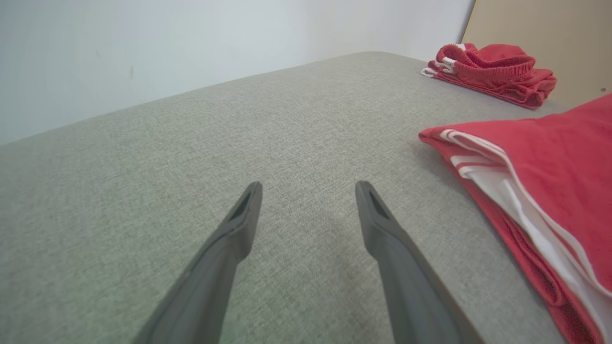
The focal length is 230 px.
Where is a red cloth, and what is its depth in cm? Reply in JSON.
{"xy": [494, 70], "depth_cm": 27.4}
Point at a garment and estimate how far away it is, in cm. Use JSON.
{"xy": [530, 165], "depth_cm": 14.5}
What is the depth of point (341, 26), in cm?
61.6
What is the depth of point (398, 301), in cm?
6.6
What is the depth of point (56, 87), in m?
0.34
